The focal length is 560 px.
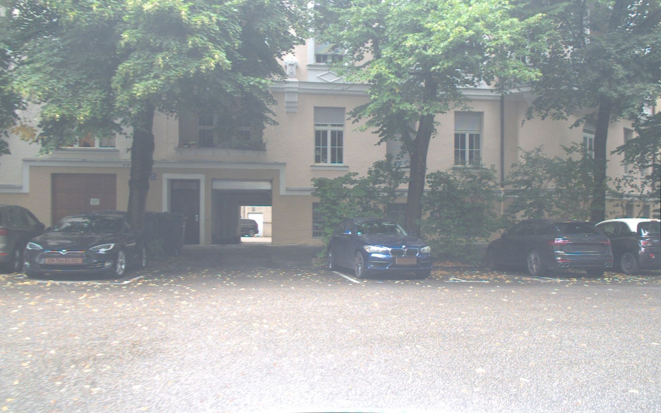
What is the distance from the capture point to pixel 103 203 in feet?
73.0

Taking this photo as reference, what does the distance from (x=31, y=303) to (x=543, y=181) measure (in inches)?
645

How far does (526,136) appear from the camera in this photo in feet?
79.9

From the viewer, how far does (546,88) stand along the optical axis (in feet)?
64.9

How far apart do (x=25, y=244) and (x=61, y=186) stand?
9.16m

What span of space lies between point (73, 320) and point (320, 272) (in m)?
7.66

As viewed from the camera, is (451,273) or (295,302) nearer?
(295,302)

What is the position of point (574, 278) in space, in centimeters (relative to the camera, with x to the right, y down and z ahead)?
(556, 168, 1297)

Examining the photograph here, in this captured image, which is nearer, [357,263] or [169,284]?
[169,284]

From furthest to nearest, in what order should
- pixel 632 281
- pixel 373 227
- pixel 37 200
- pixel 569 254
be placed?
pixel 37 200 → pixel 373 227 → pixel 569 254 → pixel 632 281

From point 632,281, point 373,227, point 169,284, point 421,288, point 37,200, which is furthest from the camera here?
point 37,200

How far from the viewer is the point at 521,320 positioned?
24.7 feet

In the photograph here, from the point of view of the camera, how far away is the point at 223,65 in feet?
34.2

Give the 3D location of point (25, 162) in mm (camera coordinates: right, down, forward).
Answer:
(-12068, -1515, 21586)

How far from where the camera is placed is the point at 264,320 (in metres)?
7.48

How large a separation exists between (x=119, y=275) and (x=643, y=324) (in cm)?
1013

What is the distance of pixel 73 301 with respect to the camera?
354 inches

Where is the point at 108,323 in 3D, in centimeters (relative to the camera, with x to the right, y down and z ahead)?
(-296, 149, 725)

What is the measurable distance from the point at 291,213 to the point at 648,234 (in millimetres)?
13202

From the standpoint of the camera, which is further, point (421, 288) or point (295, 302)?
point (421, 288)

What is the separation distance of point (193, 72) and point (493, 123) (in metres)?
17.3

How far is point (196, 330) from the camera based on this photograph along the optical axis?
6820 mm

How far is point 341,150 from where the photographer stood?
24203 mm
